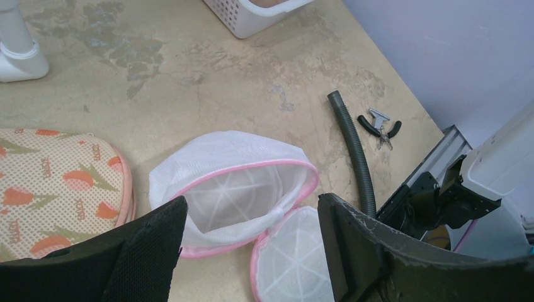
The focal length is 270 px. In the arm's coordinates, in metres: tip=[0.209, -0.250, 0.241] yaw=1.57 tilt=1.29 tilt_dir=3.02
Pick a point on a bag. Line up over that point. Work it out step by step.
Bag: at (67, 198)
Going straight down, the gripper lands at: (206, 234)
Error right in the picture ≈ -0.138 m
Error up in the picture ≈ 0.034 m
Picture right, in the arm's axes = (cos(yaw), sin(yaw)) = (cos(1.57), sin(1.57)) = (0.001, 1.000)
Picture up, in the arm's axes = (-sin(yaw), cos(yaw)) = (-1.000, 0.001)
Move = error right * picture right + error up * picture up = -0.138 * (0.001, 1.000) + 0.034 * (-1.000, 0.001) = (-0.034, -0.138) m
New position = tip + move = (0.209, -0.250) + (-0.034, -0.138) = (0.175, -0.388) m
Length of the move = sqrt((-0.034)^2 + (-0.138)^2) = 0.142 m
Lined up to begin with (within 0.02 m)? 0.142 >= 0.02, so no
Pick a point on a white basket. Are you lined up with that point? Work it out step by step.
White basket: at (245, 18)
Going straight down, the gripper lands at: (206, 234)
Error right in the picture ≈ 0.030 m
Error up in the picture ≈ 0.336 m
Picture right, in the arm's axes = (cos(yaw), sin(yaw)) = (cos(1.57), sin(1.57)) = (0.001, 1.000)
Picture up, in the arm's axes = (-sin(yaw), cos(yaw)) = (-1.000, 0.001)
Move = error right * picture right + error up * picture up = 0.030 * (0.001, 1.000) + 0.336 * (-1.000, 0.001) = (-0.336, 0.030) m
New position = tip + move = (0.209, -0.250) + (-0.336, 0.030) = (-0.127, -0.220) m
Length of the move = sqrt((-0.336)^2 + 0.030^2) = 0.337 m
Lined up (within 0.02 m)? 0.337 >= 0.02, so no
